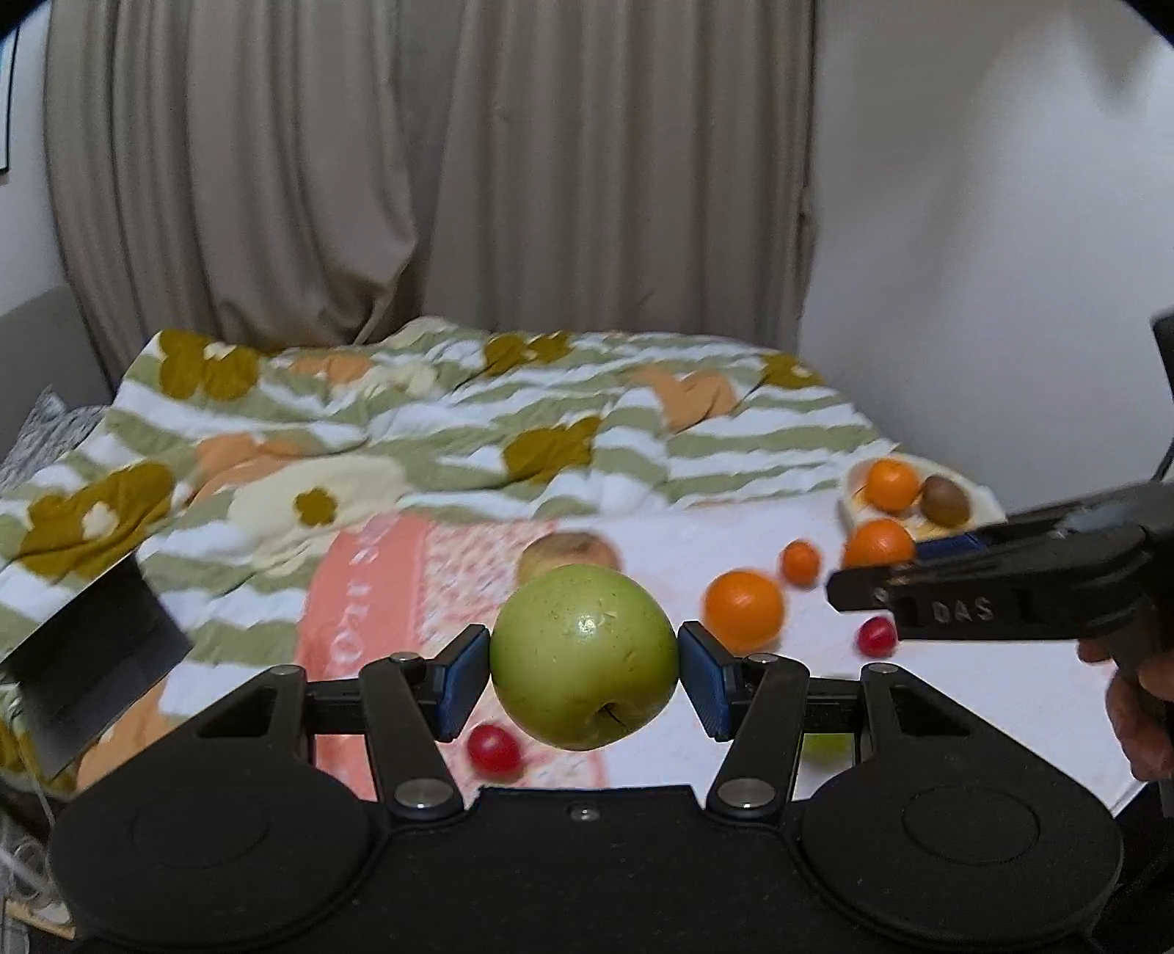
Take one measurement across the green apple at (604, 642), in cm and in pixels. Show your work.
Physical span ≈ 4.8 cm
Edges: (500, 702), (661, 610)
Span in the image = √((661 − 500)² + (702 − 610)²) = 185 px
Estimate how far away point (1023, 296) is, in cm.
72.8
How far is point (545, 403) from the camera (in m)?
1.044
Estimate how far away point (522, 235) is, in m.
1.359
